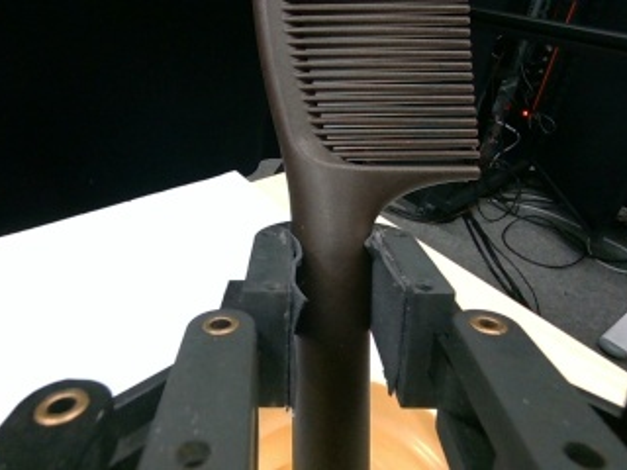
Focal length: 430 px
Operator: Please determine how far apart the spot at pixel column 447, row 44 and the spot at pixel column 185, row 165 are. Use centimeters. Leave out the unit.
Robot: 63.8
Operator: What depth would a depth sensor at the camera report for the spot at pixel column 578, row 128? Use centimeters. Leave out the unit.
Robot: 146.0
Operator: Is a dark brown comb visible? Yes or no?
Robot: yes
